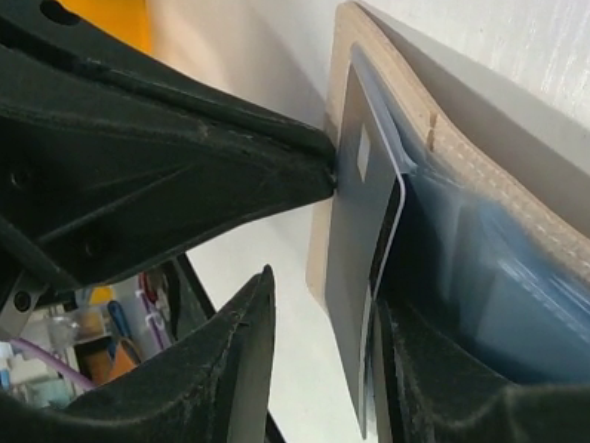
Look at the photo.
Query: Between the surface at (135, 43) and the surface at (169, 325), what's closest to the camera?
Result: surface at (135, 43)
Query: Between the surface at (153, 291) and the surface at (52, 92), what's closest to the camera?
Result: surface at (52, 92)
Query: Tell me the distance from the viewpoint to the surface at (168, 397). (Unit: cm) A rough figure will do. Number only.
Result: 8
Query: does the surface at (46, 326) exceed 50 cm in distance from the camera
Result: yes
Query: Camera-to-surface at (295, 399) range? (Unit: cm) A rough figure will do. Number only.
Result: 26
